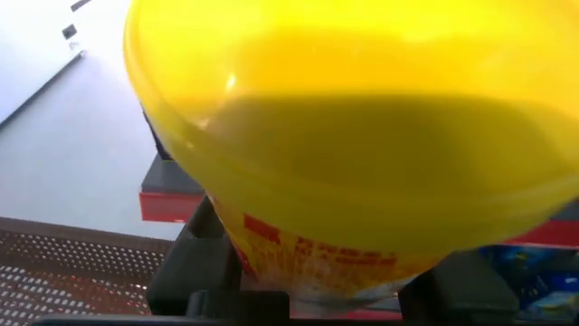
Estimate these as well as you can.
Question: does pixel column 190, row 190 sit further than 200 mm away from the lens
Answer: Yes.

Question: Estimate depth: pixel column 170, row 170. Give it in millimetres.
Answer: 391 mm.

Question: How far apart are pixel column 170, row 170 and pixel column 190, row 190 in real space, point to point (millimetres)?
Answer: 45 mm.

